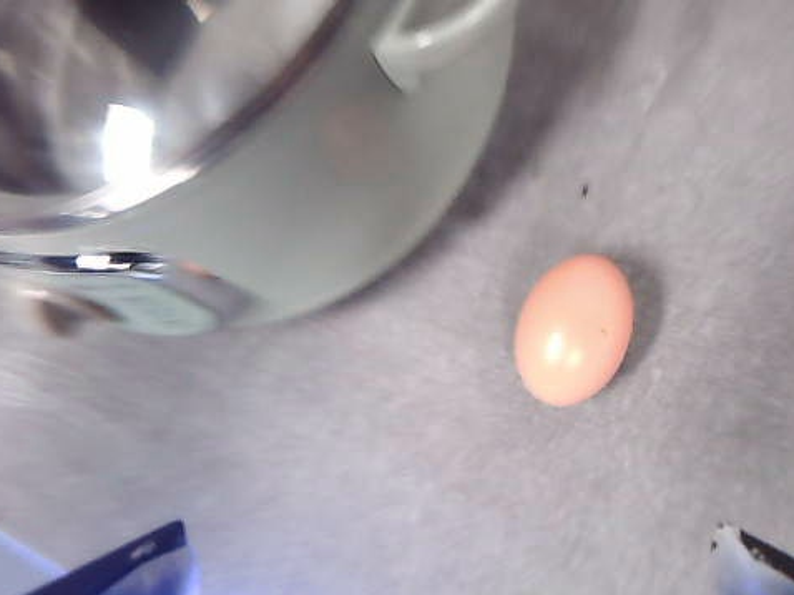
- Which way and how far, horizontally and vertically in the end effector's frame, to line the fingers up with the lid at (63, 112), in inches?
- 7.1 inches to the left, then 2.7 inches up
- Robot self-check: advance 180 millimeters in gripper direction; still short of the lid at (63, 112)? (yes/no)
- Yes
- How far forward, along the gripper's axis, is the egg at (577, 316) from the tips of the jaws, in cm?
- 15.0 centimeters
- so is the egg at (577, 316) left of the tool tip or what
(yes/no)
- No
